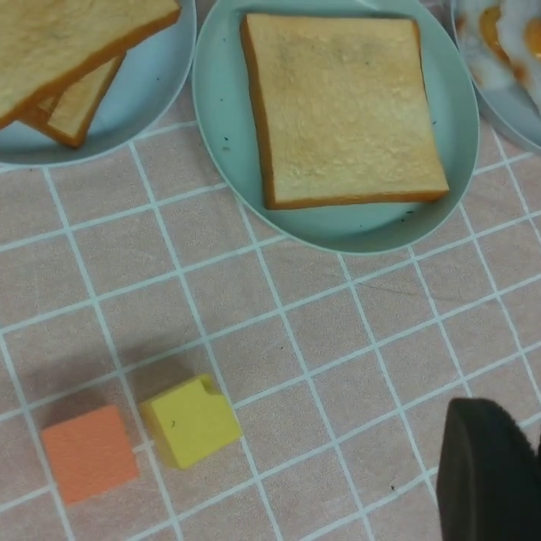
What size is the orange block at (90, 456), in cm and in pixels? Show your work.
Physical size ≈ 3.7 cm
Edges: (76, 417), (104, 491)
Size in pixels = sqrt((104 - 76)^2 + (491 - 417)^2) = 79 px
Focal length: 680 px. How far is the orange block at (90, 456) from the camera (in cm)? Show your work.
Distance = focal length * physical size / size in pixels = 680 * 3.7 / 79 = 31.8 cm
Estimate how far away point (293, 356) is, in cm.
41.6
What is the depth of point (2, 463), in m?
0.343
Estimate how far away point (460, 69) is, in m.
0.481
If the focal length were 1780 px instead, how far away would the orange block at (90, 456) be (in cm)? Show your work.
Distance = focal length * physical size / size in pixels = 1780 * 3.7 / 79 = 83.4 cm
